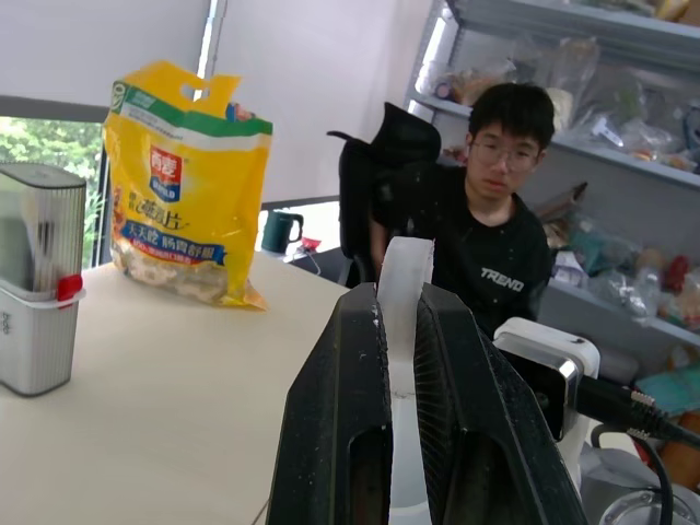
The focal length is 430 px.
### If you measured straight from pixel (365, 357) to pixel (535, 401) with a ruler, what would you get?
about 1.1 inches

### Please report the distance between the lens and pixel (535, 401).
about 2.6 inches

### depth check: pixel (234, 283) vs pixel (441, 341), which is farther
pixel (234, 283)

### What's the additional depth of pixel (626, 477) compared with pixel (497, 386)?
about 7.1 inches

